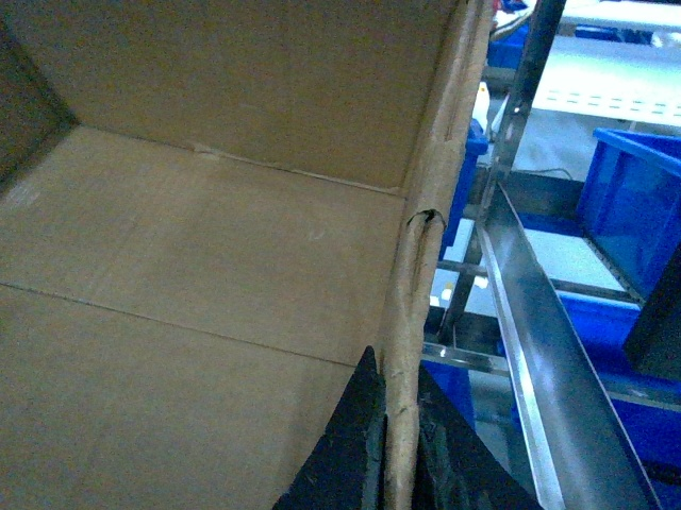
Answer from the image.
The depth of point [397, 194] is 0.325 meters.
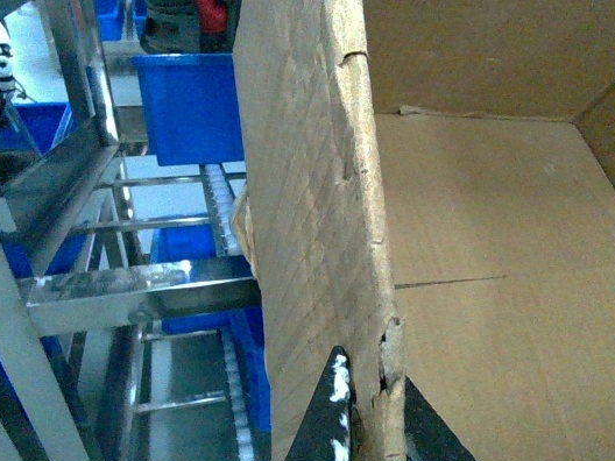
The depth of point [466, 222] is 0.328 meters.
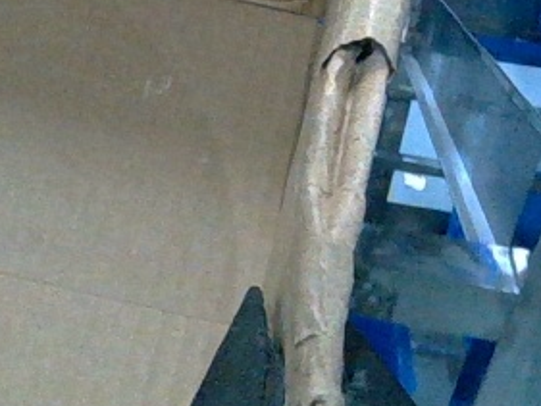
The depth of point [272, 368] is 0.081 meters.
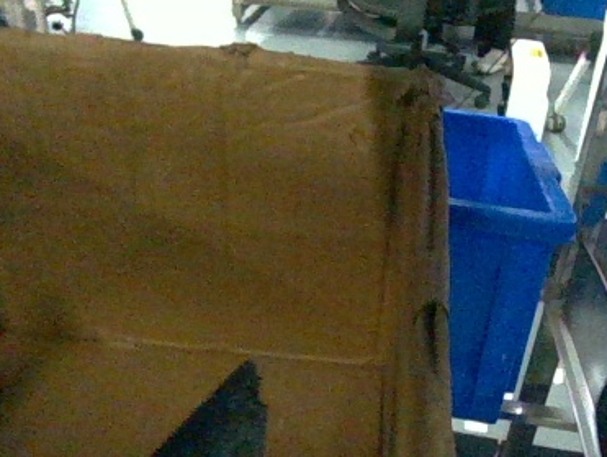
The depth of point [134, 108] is 0.338 meters.
